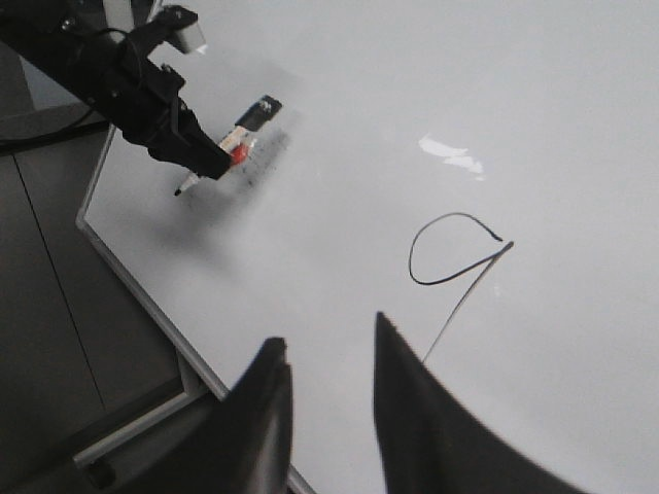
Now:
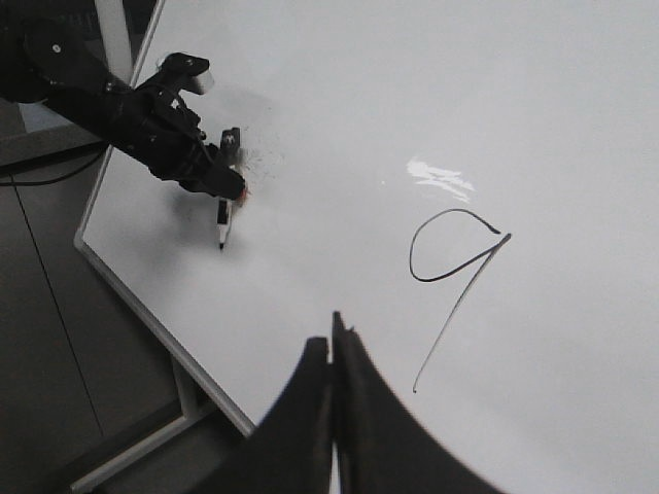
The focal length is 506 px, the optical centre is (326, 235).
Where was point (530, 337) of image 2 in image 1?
[528, 347]
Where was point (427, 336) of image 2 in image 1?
[425, 339]
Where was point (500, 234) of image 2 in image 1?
[503, 241]
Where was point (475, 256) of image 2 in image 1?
[475, 262]
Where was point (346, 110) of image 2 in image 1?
[351, 103]
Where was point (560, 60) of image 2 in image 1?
[574, 63]
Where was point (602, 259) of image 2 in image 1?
[606, 274]
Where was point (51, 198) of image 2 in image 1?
[54, 176]
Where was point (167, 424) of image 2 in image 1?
[168, 400]
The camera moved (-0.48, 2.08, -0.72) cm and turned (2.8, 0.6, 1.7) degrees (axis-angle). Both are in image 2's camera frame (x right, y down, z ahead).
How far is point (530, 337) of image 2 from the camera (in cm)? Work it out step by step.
Match in image 1: (528, 347)
Lens distortion: small
Corrected for the turn = (528, 347) rotated by (-2.8, -0.6, -1.7) degrees = (528, 367)
Shift in y = 367 - 337 = 30 px
Pixels from centre = 367 - 235 = 132 px
Depth = (focal length * move down - pixels from centre * move ahead) / shift = (506 * 2.08 - 132 * (-0.72)) / 30 = (1052.48 - (-95.04)) / 30 = 1147.52 / 30 = 38.3 cm
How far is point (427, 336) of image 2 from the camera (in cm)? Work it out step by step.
Match in image 1: (425, 339)
Lens distortion: small
Corrected for the turn = (425, 339) rotated by (-2.8, -0.6, -1.7) degrees = (424, 362)
Shift in y = 362 - 336 = 26 px
Pixels from centre = 362 - 235 = 127 px
Depth = (focal length * move down - pixels from centre * move ahead) / shift = (506 * 2.08 - 127 * (-0.72)) / 26 = (1052.48 - (-91.44)) / 26 = 1143.92 / 26 = 44.0 cm
